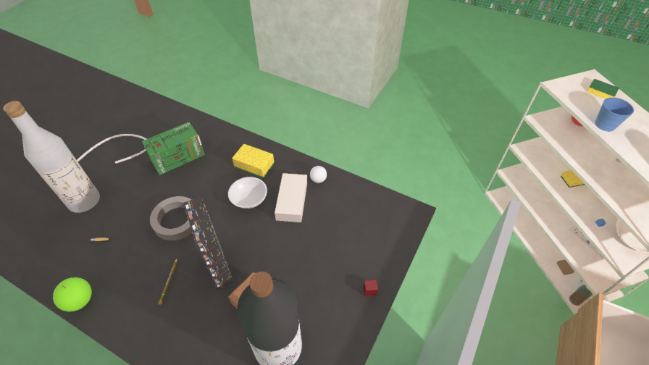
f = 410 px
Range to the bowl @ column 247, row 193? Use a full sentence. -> From the lens, the bowl @ column 247, row 193 is about 1029 mm away.
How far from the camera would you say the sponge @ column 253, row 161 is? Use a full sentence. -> The distance between the lens and the sponge @ column 253, row 161 is 1050 mm.
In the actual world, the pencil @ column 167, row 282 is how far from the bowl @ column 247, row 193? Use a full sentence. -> The estimated distance from the bowl @ column 247, row 193 to the pencil @ column 167, row 282 is 280 mm.
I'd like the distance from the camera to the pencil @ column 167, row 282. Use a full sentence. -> Along the camera's viewing axis, the pencil @ column 167, row 282 is 875 mm out.
